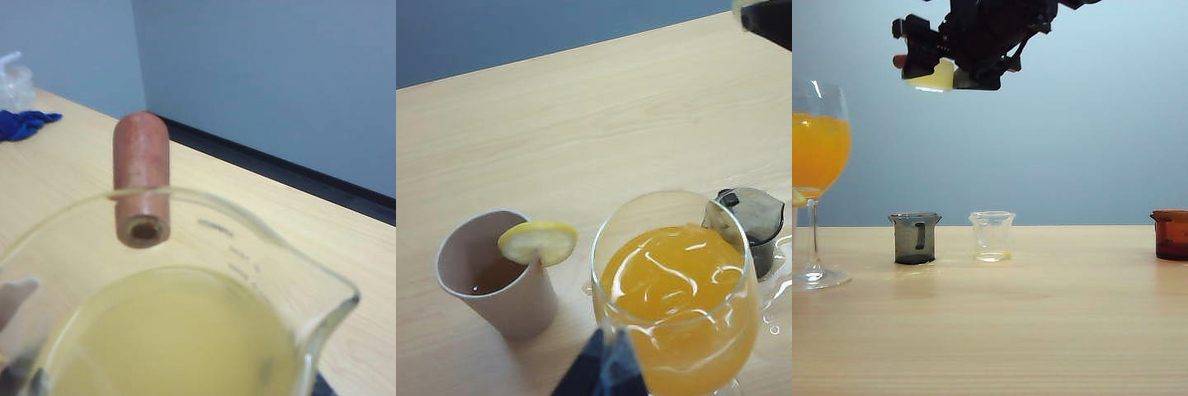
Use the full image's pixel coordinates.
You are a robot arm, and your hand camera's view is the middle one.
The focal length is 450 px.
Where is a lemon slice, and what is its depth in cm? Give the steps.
Location: (536, 242)
Opposite edges: (498, 244), (576, 244)
Size in the image = 576 − 498 = 78 px
Actual size ≈ 5.4 cm
Depth = focal length × actual size / size in the image = 450 × 5.4 / 78 = 31.2 cm
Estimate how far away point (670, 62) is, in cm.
63.5
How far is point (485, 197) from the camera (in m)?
0.497
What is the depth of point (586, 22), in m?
0.679
